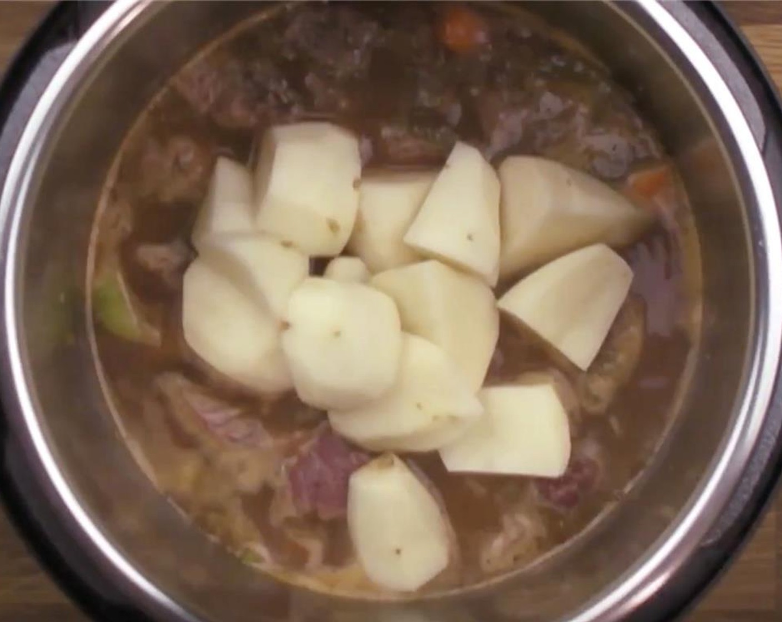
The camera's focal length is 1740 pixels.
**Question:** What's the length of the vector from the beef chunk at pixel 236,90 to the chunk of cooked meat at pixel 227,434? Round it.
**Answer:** roughly 11 cm

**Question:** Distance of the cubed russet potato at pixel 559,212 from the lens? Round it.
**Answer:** It's 56 cm away.

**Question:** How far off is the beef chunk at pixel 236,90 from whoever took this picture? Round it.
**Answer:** It's 58 cm away.

